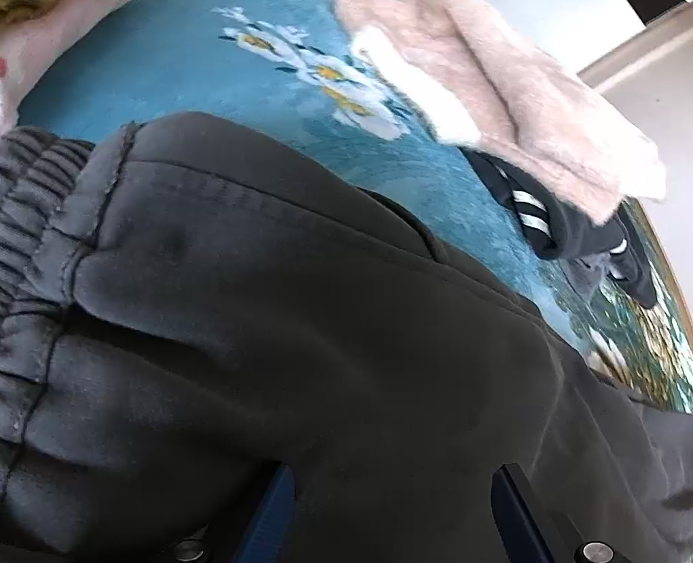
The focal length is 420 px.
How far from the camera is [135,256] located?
0.287 ft

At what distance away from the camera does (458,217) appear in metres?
0.309

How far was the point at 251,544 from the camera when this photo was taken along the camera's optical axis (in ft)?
0.237

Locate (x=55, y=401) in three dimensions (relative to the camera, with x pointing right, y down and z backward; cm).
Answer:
(-6.8, 2.3, -7.6)

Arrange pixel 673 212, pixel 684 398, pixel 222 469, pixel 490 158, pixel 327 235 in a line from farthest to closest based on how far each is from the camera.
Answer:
pixel 673 212, pixel 684 398, pixel 490 158, pixel 327 235, pixel 222 469

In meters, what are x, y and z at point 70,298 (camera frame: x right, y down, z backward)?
(-0.063, 0.001, -0.081)

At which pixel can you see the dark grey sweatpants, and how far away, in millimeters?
[273,316], 109 millimeters

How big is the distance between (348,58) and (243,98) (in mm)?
163

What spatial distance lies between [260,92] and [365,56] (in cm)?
15.7

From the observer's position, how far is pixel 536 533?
0.073 m

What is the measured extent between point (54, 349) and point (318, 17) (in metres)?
0.423

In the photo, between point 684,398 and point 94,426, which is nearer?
point 94,426

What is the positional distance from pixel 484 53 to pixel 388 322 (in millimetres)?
347

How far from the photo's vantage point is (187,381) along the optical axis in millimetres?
92

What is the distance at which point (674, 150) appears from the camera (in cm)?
210.4

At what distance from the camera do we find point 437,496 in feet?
0.416

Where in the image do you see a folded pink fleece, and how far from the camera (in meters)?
[504, 99], 0.334 meters

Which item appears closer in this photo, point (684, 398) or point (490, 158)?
point (490, 158)

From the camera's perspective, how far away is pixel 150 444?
8.4 centimetres
